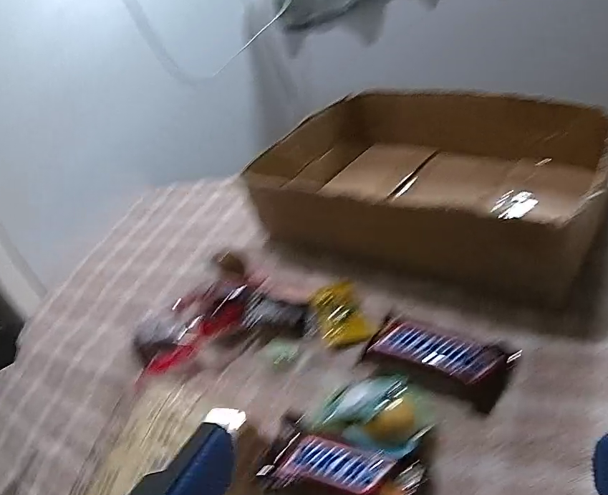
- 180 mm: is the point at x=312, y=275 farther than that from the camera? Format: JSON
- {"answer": true}
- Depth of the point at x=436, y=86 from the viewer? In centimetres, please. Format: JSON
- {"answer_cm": 75.3}
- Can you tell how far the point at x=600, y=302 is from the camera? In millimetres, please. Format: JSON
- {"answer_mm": 212}
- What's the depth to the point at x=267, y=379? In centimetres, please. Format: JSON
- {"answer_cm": 25.7}
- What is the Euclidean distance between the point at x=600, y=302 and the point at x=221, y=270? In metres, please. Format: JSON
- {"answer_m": 0.260}
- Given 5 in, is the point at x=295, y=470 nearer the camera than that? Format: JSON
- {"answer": false}
